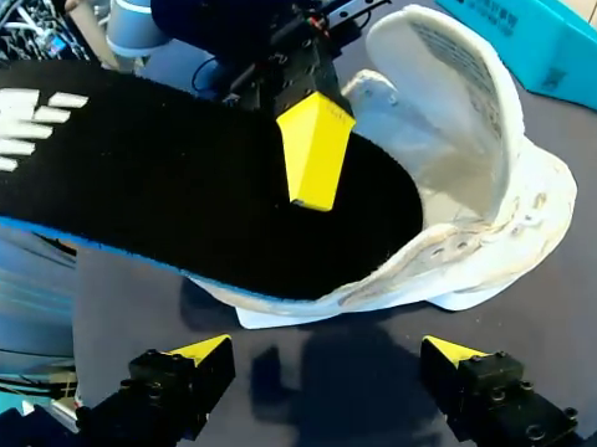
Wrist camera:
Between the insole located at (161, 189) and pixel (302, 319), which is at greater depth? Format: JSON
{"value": "pixel (302, 319)"}
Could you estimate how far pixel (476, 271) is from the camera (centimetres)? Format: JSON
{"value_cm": 11.9}
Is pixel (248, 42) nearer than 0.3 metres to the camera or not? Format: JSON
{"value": true}
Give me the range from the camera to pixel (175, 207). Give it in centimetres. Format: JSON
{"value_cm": 6.7}
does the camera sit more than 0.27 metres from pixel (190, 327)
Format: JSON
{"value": false}
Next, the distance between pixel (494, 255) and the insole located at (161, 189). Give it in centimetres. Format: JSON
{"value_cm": 15.8}
